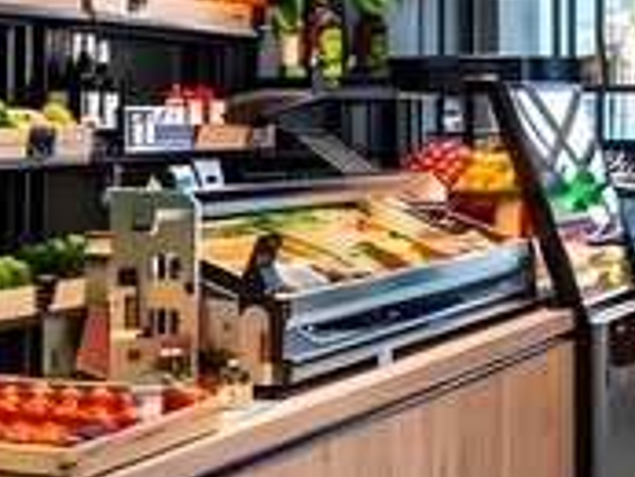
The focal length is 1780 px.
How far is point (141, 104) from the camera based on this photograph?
6.15 m

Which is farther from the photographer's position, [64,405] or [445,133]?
[445,133]

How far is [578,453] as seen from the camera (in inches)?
246

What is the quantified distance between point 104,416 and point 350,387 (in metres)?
0.94

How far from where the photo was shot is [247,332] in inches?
160

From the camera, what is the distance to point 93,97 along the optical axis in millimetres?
5394

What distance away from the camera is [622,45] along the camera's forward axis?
9.60 m

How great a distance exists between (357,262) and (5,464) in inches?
68.0

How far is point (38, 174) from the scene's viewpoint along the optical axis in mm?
5373

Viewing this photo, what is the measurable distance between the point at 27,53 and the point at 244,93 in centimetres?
112

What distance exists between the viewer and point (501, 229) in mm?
6342

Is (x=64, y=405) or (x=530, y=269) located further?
(x=530, y=269)

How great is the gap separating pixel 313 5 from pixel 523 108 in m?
1.01

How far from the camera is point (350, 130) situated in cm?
793

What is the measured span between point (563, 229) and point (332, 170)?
2.95 feet

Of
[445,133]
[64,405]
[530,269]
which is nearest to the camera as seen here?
[64,405]

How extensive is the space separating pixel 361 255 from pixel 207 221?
0.58 metres

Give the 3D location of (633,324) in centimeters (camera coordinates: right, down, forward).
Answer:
(114, 31, 653)

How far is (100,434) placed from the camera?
335 cm

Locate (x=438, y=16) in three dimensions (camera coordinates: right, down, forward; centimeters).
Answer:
(64, -117, 940)

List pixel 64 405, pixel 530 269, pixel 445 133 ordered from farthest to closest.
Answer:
pixel 445 133, pixel 530 269, pixel 64 405

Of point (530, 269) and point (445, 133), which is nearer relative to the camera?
point (530, 269)

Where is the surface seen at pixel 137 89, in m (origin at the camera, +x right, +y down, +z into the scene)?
(-0.62, -0.52, 6.15)
